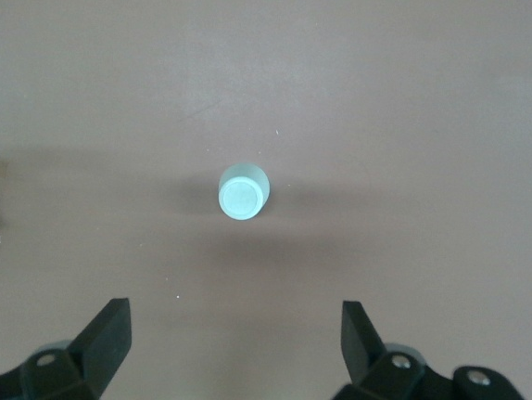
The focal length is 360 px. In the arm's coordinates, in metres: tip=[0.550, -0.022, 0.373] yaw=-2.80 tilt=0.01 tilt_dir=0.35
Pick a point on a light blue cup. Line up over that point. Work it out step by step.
Light blue cup: at (244, 188)
Spot straight below the gripper: (254, 199)
Error right in the image ≈ -0.012 m
Error up in the image ≈ 0.013 m
Image right, in the arm's axes = (cos(yaw), sin(yaw)) = (cos(-2.80), sin(-2.80)) = (-0.942, -0.335)
Image up, in the arm's axes = (-sin(yaw), cos(yaw)) = (0.335, -0.942)
Move = error right * image right + error up * image up = -0.012 * (-0.942, -0.335) + 0.013 * (0.335, -0.942) = (0.016, -0.008) m
Target = tip + move = (0.550, -0.022) + (0.016, -0.008) = (0.566, -0.030) m
Distance to move = sqrt(0.016^2 + (-0.008)^2) = 0.018 m
Already lined up (within 0.02 m)? 0.018 < 0.02, so yes
